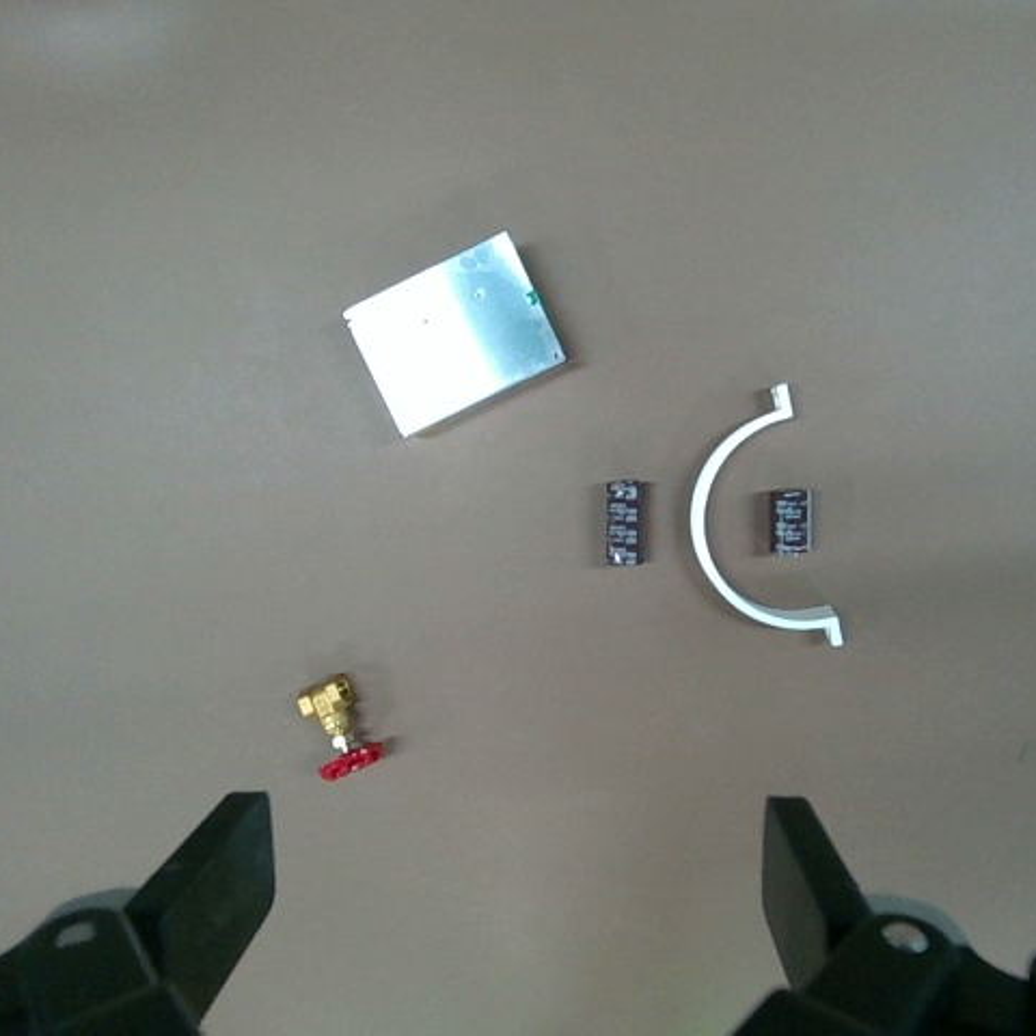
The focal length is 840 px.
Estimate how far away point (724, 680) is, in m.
0.658
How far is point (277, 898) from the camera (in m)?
0.690
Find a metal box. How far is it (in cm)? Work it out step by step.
Location: (460, 333)
Edges: (374, 374), (537, 296)
Size in pixels = √((537 − 374)² + (374 − 296)²) = 181 px
Physical size ≈ 12.9 cm
Distance from the camera = focal length × physical size ÷ size in pixels = 840 × 12.9 ÷ 181 = 59.9 cm
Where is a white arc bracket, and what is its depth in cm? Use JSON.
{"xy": [819, 616], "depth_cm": 63.2}
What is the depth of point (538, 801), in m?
0.674
